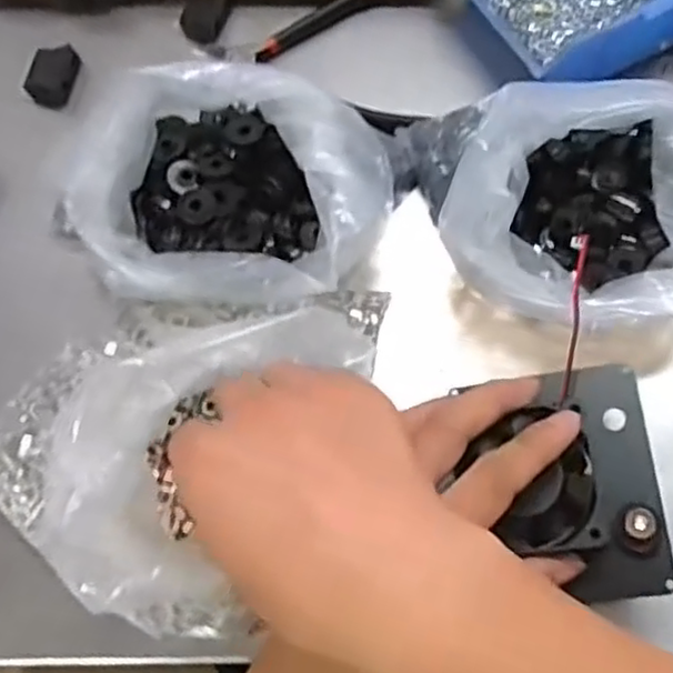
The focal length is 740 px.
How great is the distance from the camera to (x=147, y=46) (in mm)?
550

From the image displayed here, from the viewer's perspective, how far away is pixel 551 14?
0.44 metres

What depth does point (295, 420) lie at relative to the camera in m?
0.27

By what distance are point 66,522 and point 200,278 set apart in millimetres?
119

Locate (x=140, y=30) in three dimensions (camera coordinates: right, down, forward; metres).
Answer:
(-0.140, -0.227, 0.545)

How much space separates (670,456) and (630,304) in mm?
84

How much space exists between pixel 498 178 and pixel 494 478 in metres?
0.14

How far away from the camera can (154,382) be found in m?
0.32

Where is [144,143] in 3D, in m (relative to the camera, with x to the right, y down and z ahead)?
(-0.091, -0.097, 0.371)

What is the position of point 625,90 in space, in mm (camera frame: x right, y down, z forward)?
(143, -121, 333)

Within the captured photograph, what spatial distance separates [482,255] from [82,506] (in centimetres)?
19.3

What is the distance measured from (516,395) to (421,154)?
0.512 ft

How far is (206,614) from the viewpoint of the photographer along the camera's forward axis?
330 mm

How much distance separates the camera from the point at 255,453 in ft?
0.88

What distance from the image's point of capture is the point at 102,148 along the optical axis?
0.35 meters

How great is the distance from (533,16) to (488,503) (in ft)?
1.03

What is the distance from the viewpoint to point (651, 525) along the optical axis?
0.29 m

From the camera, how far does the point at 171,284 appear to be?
358mm
